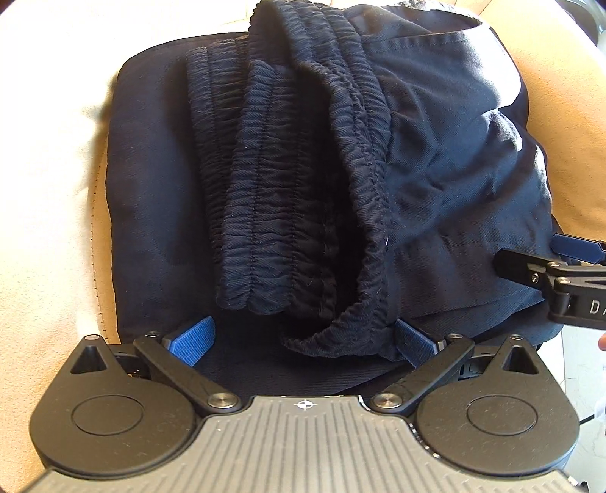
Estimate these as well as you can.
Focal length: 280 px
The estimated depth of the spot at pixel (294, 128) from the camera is 0.099 metres.
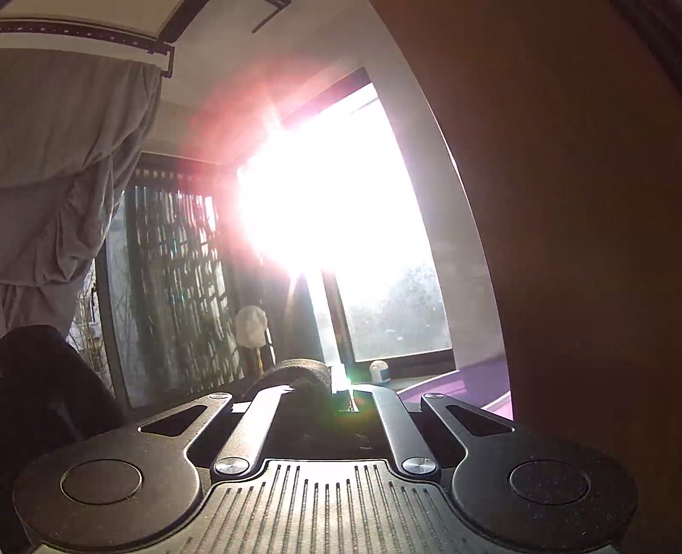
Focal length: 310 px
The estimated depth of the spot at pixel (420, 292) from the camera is 1.073 metres.
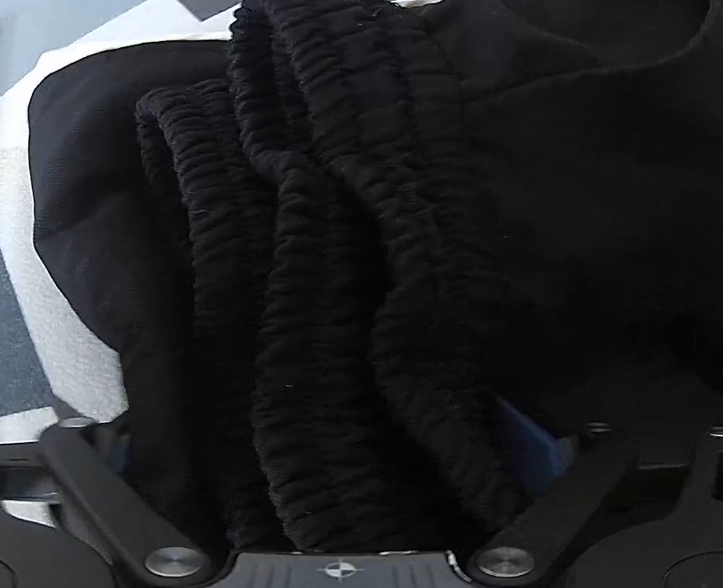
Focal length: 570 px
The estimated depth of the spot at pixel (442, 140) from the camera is 0.133 metres.
